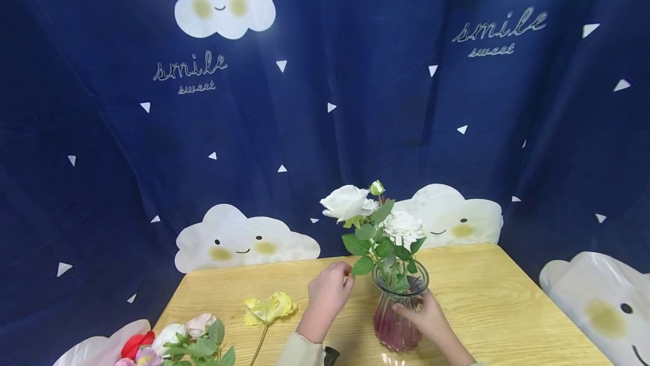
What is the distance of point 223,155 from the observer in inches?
23.70

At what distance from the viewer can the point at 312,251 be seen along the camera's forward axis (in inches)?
30.22

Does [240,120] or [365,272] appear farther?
[240,120]

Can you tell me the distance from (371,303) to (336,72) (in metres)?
0.602

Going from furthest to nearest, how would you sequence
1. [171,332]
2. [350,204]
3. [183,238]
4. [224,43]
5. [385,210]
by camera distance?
[183,238]
[171,332]
[224,43]
[385,210]
[350,204]

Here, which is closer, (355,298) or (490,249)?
(355,298)

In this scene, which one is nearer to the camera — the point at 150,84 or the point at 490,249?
the point at 150,84

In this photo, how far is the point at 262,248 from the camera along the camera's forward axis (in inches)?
29.67

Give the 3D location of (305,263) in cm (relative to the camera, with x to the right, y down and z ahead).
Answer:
(-5.1, 28.6, 77.1)

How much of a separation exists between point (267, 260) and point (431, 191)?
0.549 meters

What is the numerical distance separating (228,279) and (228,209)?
0.256m

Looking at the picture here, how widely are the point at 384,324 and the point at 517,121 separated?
56.6cm

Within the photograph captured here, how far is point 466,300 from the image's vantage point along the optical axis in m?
0.597

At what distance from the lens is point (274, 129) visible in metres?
0.560

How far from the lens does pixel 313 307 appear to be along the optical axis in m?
0.381

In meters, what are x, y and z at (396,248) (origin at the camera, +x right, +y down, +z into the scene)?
(0.143, 0.141, 0.467)

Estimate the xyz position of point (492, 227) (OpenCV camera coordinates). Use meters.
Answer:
(0.502, 0.148, 0.718)

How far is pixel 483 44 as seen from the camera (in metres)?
0.485

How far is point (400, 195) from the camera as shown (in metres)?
0.667

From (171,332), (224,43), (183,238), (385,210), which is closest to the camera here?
(385,210)

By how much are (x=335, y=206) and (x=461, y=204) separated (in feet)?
1.470

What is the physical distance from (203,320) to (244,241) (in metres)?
0.233

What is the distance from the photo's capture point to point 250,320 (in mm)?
613
